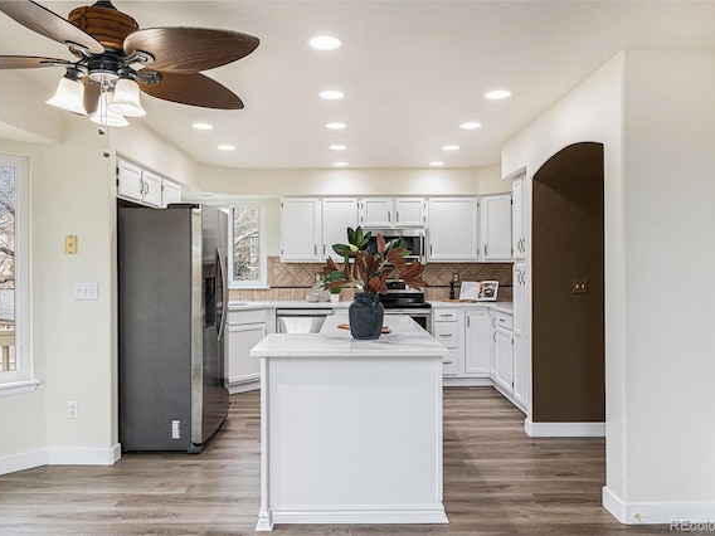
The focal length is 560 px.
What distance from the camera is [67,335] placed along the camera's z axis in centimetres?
360

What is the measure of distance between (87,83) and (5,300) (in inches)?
83.7

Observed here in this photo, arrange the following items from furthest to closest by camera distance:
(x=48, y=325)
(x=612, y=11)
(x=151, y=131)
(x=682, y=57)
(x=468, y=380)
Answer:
(x=468, y=380), (x=151, y=131), (x=48, y=325), (x=682, y=57), (x=612, y=11)

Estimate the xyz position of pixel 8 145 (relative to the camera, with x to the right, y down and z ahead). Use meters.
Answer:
(-2.19, -0.77, 3.45)

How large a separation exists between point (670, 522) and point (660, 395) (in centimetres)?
62

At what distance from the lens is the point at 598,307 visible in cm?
421

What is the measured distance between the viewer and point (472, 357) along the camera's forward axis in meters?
5.80

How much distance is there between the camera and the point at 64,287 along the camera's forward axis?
3593mm

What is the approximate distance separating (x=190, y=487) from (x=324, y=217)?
3.47 metres

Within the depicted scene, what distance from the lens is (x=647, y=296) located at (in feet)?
9.01

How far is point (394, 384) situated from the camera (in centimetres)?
273

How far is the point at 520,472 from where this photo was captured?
3.46 meters

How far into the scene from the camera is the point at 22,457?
137 inches

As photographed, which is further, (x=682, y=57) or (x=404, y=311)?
(x=404, y=311)

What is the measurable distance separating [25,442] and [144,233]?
1.52m

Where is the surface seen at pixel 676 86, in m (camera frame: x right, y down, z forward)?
(1.56, -0.89, 2.75)

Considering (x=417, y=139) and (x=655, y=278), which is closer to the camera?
(x=655, y=278)

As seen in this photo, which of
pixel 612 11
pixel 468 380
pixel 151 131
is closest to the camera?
pixel 612 11

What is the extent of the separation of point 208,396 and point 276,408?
1454 millimetres

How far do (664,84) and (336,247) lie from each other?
1.80m

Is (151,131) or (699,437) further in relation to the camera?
(151,131)

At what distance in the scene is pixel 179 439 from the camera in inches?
150

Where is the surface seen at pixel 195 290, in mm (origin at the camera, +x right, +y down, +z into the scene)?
(-1114, 152, 3813)
